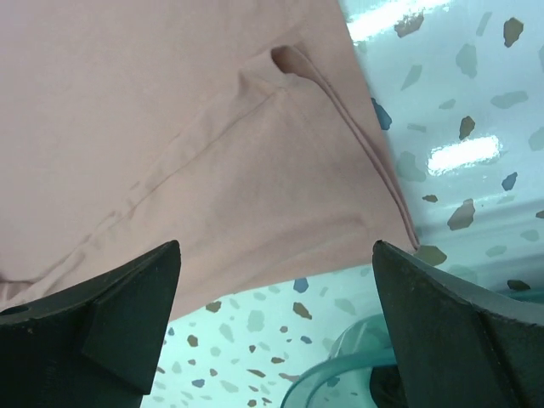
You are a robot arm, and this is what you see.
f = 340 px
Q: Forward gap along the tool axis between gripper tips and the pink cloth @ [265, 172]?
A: Approx. 0.086 meters
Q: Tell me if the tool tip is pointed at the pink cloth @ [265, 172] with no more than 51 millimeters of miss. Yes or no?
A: Yes
